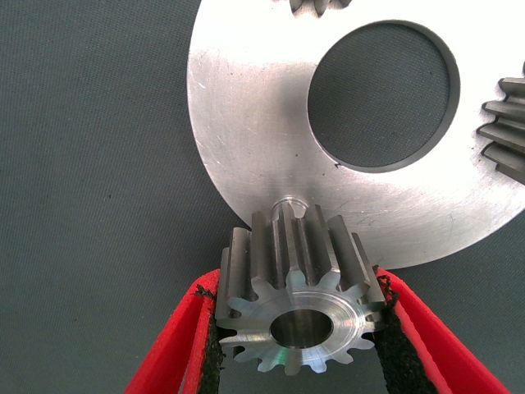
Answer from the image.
width (the small silvery fine-toothed steel gear located at (x=299, y=300))	4.2 cm
lens-to-small silvery fine-toothed steel gear located at (x=299, y=300) distance	7.4 cm
